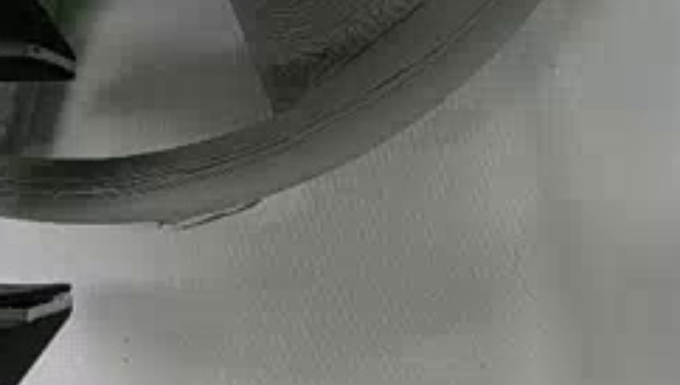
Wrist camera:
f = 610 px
Operator: Next, the distance between the surface at (473, 170) and the surface at (66, 7).
A: 0.136 m
B: 0.249 m
C: 0.454 m
D: 0.829 m
Robot: A
Operator: i need the depth for the surface at (363, 259)
A: 0.183 m
B: 0.092 m
C: 0.046 m
D: 0.365 m
Robot: A
Operator: the surface at (147, 316) further than 0.087 m from cam
A: Yes
B: No
Robot: A
Operator: I want to know how far the surface at (481, 88) is from the camera.
A: 0.183 m
B: 0.271 m
Robot: A
